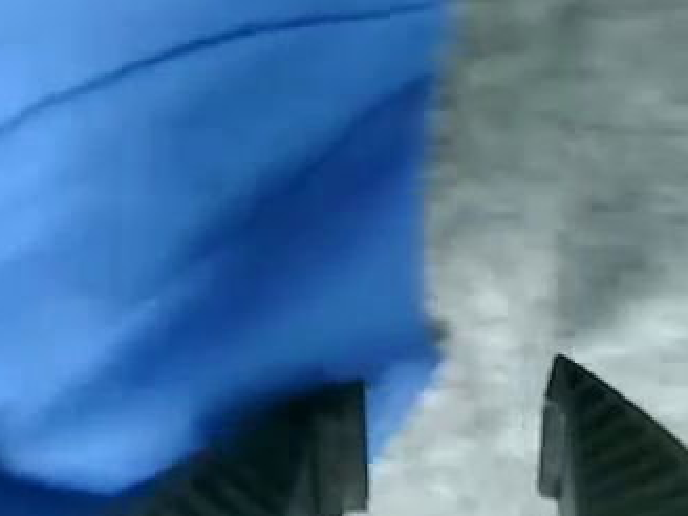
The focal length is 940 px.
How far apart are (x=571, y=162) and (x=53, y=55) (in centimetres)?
6.6

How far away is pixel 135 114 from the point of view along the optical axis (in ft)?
0.312

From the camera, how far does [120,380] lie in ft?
0.357

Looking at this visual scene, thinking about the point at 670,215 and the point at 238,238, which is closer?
the point at 238,238

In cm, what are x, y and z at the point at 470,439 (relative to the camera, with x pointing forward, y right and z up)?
(14.2, 1.9, -2.7)

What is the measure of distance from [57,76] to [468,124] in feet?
0.174

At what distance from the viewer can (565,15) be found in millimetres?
117

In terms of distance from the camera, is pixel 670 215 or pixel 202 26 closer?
pixel 202 26

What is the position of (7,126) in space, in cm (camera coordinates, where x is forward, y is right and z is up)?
(9.5, -3.2, 1.3)

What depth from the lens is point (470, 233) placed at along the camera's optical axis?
0.424ft

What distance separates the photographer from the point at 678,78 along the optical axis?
11.9cm

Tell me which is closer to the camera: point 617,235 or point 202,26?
point 202,26

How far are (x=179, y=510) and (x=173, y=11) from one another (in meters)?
0.051

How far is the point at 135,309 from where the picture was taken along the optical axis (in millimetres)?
104

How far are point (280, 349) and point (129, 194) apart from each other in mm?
28

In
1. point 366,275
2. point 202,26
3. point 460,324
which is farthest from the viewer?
point 460,324

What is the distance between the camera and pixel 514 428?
0.462 feet

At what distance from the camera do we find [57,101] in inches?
3.71

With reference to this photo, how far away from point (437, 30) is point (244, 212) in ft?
0.095

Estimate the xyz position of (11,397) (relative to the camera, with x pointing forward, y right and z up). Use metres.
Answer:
(0.106, -0.035, -0.015)

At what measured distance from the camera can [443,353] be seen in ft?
0.449

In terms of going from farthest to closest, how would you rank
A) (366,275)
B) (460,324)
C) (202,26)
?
(460,324) → (366,275) → (202,26)
